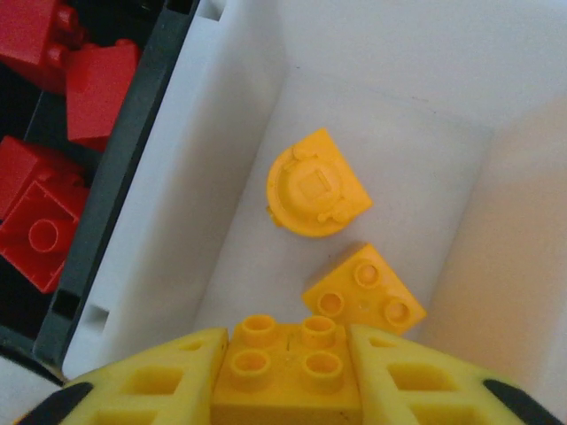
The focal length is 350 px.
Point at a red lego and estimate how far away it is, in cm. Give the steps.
Position in the image: (99, 71)
Opposite edges: (74, 141), (108, 47)
Size in pixels = √((108 - 74)² + (141 - 47)²) = 100 px
Actual size ≈ 4.2 cm
Distance from the camera = focal length · actual size / size in pixels = 350 · 4.2 / 100 = 14.7 cm
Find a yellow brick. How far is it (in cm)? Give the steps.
Position in the image: (286, 374)
Opposite edges: (221, 370), (352, 370)
Size in pixels = 352 - 221 = 131 px
Actual size ≈ 2.9 cm
Distance from the camera = focal length · actual size / size in pixels = 350 · 2.9 / 131 = 7.7 cm
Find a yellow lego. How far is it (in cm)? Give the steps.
Position in the image: (315, 194)
Opposite edges: (284, 151), (336, 231)
Size in pixels = √((336 - 284)² + (231 - 151)²) = 95 px
Actual size ≈ 3.3 cm
Distance from the camera = focal length · actual size / size in pixels = 350 · 3.3 / 95 = 12.2 cm
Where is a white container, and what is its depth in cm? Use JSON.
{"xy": [438, 97], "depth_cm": 14.6}
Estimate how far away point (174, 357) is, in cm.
7.3
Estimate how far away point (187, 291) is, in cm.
13.8
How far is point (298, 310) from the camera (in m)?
0.162
